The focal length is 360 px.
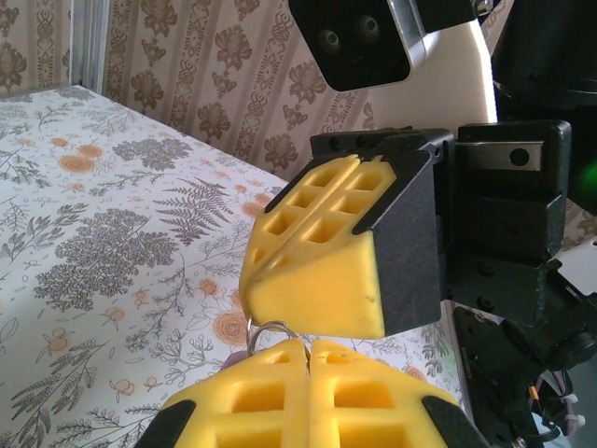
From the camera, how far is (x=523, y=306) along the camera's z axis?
4.85 inches

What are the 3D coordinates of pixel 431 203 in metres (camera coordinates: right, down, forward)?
(0.041, -0.006, 0.113)

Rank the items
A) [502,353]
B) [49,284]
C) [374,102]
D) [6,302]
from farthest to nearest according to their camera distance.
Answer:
1. [502,353]
2. [49,284]
3. [6,302]
4. [374,102]

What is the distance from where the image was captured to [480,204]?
0.414ft

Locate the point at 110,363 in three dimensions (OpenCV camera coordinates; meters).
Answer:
(-0.149, 0.108, 0.281)

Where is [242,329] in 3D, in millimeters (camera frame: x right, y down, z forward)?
(-57, 103, 354)

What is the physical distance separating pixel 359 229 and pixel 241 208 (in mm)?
438

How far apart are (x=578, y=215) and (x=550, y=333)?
343mm

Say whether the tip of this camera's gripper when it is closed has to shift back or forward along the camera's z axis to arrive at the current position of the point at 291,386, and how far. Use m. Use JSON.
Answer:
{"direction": "back", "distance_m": 0.026}

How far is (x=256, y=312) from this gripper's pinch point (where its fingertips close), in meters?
0.020

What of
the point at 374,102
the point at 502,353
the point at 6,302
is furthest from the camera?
the point at 502,353

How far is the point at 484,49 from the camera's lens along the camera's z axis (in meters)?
0.124

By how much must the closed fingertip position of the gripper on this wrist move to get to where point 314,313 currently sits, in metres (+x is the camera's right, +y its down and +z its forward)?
(0.002, -0.009, 0.010)

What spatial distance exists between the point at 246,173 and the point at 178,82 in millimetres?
231

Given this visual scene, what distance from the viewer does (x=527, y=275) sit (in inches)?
4.66

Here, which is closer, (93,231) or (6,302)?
(6,302)

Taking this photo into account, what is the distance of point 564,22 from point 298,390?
0.175 meters

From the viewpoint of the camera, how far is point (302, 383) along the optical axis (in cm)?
6.9

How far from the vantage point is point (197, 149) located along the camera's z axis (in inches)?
24.26

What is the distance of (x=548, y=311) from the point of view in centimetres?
34.5

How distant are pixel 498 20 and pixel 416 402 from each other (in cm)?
62.9

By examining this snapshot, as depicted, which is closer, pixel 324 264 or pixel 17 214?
pixel 324 264

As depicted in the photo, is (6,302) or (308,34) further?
(6,302)

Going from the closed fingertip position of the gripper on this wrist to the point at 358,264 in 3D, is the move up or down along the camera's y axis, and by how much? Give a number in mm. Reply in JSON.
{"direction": "up", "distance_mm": 24}

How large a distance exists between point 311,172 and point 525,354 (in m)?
0.373

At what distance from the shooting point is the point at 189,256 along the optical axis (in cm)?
40.7

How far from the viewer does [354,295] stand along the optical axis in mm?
101
